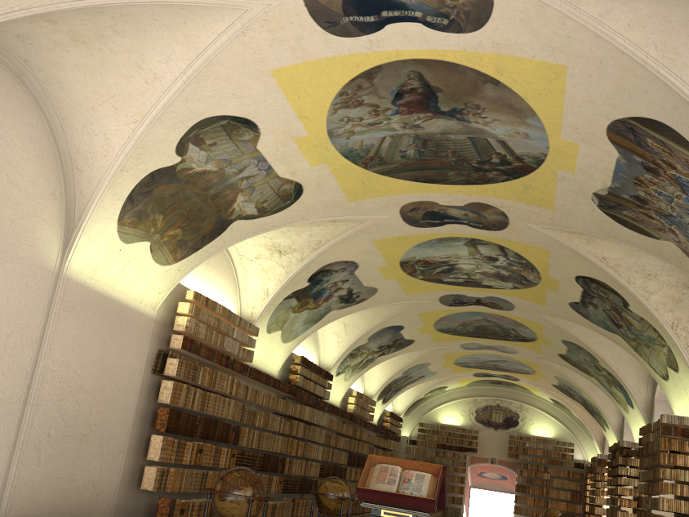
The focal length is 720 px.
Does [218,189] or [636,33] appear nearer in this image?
[636,33]

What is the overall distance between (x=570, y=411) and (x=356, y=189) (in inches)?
1116

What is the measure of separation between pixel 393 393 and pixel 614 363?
14350mm

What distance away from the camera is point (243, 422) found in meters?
18.1

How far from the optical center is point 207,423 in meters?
16.1

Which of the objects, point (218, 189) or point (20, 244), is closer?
point (20, 244)

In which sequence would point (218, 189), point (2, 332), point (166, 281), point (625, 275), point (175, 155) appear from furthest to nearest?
1. point (625, 275)
2. point (166, 281)
3. point (218, 189)
4. point (175, 155)
5. point (2, 332)

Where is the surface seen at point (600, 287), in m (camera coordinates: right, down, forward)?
(6.10, 0.68, 17.48)

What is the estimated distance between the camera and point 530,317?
2394 cm

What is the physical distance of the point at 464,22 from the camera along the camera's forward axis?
9.52 m

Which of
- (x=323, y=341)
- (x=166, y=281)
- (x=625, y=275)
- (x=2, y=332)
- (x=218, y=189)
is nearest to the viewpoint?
(x=2, y=332)

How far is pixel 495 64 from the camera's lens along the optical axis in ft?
33.8

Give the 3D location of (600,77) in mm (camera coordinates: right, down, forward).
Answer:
(3345, -2370, 9607)

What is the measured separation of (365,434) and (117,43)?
24.4 metres

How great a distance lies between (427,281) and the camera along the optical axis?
856 inches

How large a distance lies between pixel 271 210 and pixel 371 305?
880cm

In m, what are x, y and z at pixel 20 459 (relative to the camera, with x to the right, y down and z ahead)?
(-5.00, 3.10, 10.99)

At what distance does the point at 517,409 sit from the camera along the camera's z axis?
135 ft

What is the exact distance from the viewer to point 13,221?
10.7m

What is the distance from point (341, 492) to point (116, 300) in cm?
855

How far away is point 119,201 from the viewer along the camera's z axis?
12079 millimetres

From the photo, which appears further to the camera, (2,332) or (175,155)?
(175,155)

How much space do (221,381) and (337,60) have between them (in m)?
8.76
